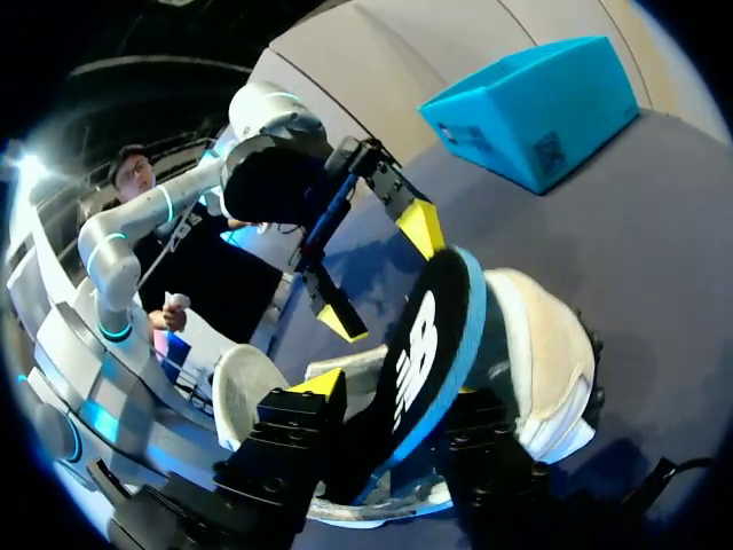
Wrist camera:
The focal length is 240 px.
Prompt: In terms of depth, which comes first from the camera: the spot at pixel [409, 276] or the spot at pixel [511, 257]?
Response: spot at pixel [511, 257]

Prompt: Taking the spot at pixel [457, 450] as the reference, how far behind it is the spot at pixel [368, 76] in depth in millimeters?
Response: 1041

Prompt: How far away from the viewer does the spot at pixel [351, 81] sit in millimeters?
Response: 1098

